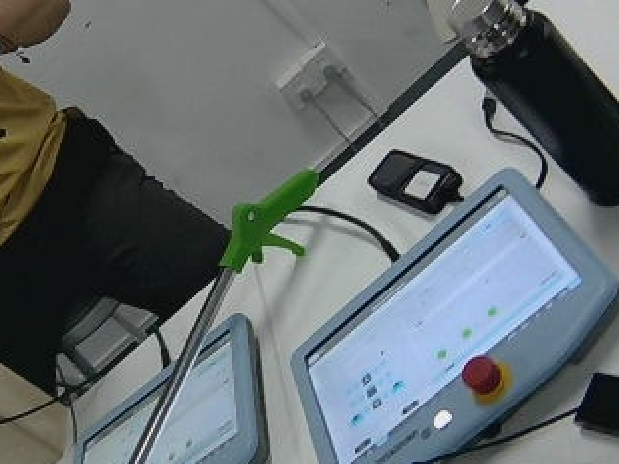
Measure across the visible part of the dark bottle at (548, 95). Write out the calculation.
Actual span ≈ 7.2 cm
Edges: (520, 121), (584, 64)
Span in the image = sqrt((584 - 520)^2 + (121 - 64)^2) = 86 px
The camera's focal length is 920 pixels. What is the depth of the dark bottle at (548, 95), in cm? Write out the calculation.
Depth = focal length * actual span / span in the image = 920 * 7.2 / 86 = 77.0 cm
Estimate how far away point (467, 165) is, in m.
1.016
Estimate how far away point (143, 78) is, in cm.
235.2
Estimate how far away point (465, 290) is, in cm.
82.7
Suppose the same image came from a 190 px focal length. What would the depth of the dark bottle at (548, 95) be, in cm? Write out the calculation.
Depth = focal length * actual span / span in the image = 190 * 7.2 / 86 = 15.9 cm
